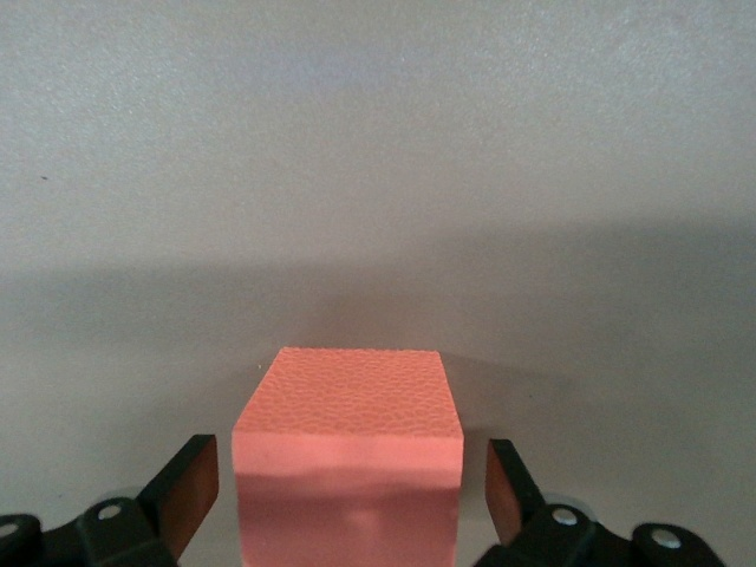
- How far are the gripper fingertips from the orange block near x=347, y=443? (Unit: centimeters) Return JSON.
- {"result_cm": 5.5}
